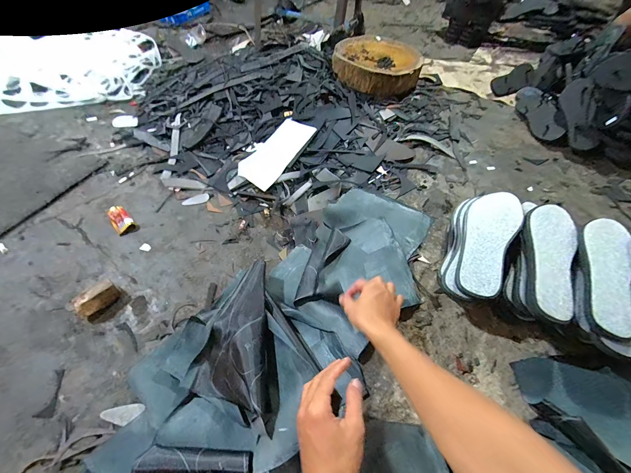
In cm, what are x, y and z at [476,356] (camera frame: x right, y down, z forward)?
(31.2, 23.2, 53.7)

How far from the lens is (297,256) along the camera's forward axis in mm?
685

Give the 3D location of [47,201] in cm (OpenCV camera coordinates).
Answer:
(-74.9, -9.7, 77.9)

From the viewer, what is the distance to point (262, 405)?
44.7 centimetres

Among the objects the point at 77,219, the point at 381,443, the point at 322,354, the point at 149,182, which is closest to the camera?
the point at 381,443

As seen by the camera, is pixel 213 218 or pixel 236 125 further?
pixel 236 125

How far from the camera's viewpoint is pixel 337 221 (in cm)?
73.4

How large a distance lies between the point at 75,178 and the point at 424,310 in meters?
1.034

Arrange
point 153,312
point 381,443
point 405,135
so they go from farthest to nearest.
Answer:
1. point 405,135
2. point 153,312
3. point 381,443

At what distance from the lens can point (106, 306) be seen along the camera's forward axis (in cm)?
58.7

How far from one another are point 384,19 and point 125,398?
1.996m

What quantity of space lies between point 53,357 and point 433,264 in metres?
0.801

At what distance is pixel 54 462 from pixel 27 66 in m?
1.414

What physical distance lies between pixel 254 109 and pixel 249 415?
2.953 ft

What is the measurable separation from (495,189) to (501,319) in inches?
14.90

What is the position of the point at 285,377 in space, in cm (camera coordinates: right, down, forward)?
(-5.3, 24.8, 48.8)

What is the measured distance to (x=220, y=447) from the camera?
18.12 inches

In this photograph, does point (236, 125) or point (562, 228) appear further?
point (236, 125)

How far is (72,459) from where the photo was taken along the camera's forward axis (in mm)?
451

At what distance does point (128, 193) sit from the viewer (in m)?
0.816

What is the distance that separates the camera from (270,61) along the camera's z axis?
3.525ft

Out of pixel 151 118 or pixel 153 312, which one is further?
pixel 151 118

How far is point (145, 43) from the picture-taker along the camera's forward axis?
1.192m
